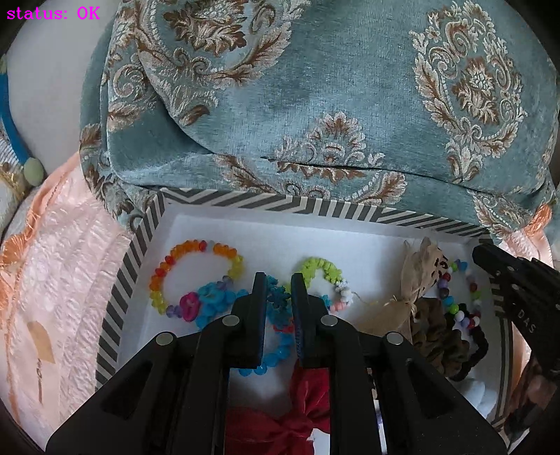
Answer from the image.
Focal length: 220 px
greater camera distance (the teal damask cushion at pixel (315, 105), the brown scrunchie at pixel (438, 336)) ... teal damask cushion
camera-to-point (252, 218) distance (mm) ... 177
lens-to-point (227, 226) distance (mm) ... 179
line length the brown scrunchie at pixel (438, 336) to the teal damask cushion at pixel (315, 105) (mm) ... 226
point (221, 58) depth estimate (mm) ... 157
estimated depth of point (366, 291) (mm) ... 154
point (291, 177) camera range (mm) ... 188
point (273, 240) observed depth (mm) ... 174
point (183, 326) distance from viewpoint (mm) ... 134
